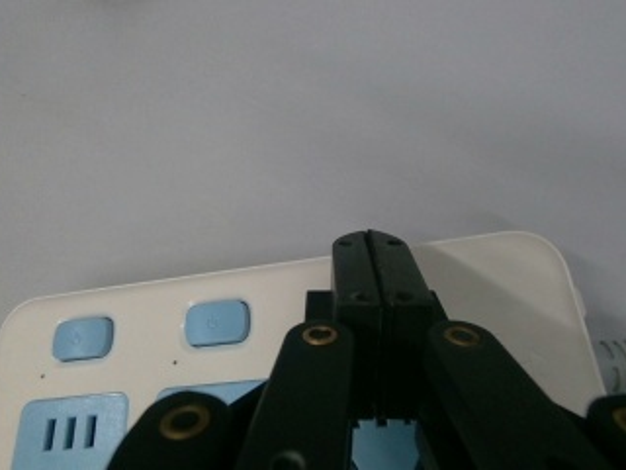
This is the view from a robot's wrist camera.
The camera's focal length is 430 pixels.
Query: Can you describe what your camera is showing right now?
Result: A black gripper with its jaws closed is over a white device with light blue buttons and socket-like panels, which lies on a plain grey surface.
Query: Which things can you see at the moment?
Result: I can see my black gripper, a white and light blue device that looks like a power strip, and a grey surface.
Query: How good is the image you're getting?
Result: It's somewhat dim and a little soft, but the main shapes are clear.
Query: Tell me the distance from the viewpoint to the power strip at (x=153, y=322). Answer in a sentence.
Result: The camera sees the power strip at (x=153, y=322) at a depth of 120 mm.
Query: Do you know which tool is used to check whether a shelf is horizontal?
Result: A spirit level.
Query: How far apart, point to point, are the power strip at (x=153, y=322) and the spot at pixel (x=364, y=402)? Answer in a sentence.
Result: A string stretched from the power strip at (x=153, y=322) to the spot at pixel (x=364, y=402) would measure 70 mm.
Query: Tell me how far it is between the spot at pixel (x=124, y=169) and the spot at pixel (x=423, y=106). Answer in a sentence.
Result: The distance of the spot at pixel (x=124, y=169) from the spot at pixel (x=423, y=106) is about 124 mm.
